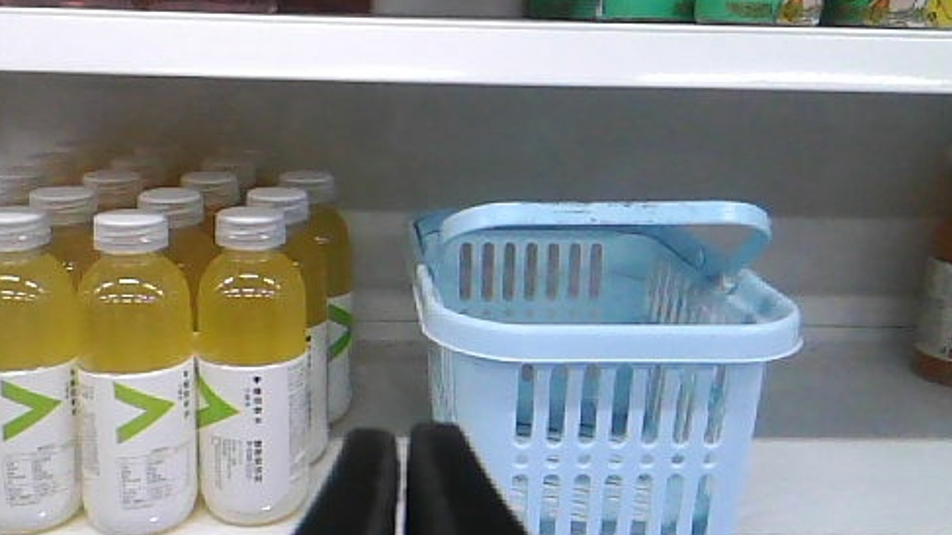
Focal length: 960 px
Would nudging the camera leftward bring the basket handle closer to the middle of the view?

no

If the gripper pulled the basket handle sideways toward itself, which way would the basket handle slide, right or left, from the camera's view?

left

